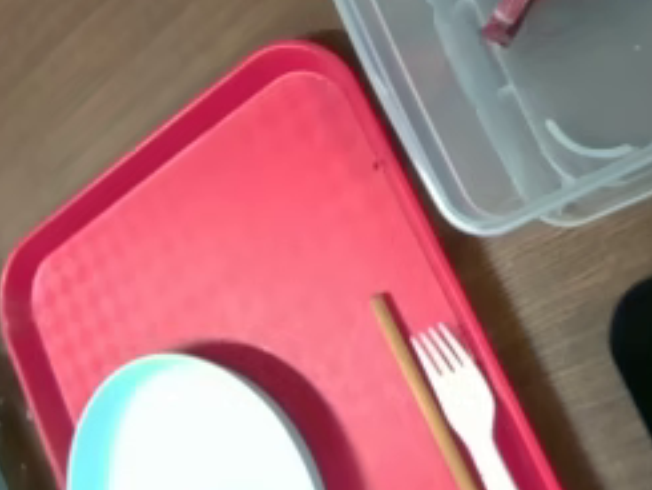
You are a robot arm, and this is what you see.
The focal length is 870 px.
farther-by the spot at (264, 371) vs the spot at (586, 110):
10.7 centimetres
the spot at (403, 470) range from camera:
42.9 centimetres
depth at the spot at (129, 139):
52.2 centimetres
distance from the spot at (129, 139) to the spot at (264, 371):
16.3 centimetres
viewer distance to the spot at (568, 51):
36.9 centimetres
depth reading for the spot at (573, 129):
36.9 centimetres
